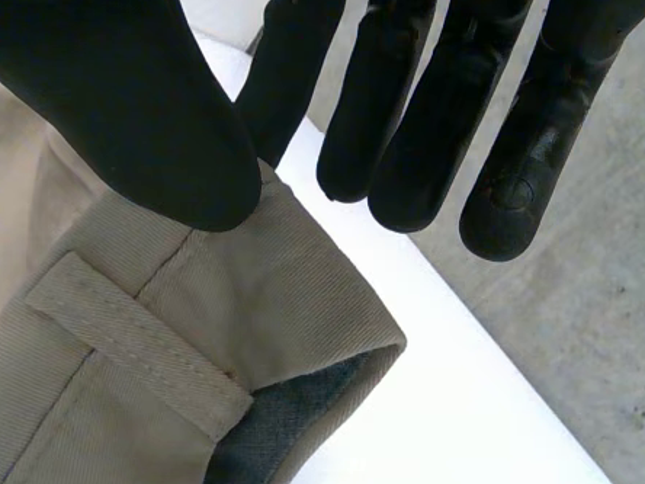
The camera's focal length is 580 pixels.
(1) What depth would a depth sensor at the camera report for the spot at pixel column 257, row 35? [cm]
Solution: ~95.5cm
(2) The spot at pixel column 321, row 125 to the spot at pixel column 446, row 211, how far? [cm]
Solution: ~25.0cm
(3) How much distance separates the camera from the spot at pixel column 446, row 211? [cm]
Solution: ~76.1cm
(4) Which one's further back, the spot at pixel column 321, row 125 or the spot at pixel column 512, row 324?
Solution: The spot at pixel column 321, row 125
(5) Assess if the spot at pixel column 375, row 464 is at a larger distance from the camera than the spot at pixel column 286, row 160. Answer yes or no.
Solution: No
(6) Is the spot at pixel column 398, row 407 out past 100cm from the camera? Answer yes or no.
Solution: No
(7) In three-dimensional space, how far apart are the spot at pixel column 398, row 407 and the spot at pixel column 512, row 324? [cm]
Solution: ~28.4cm
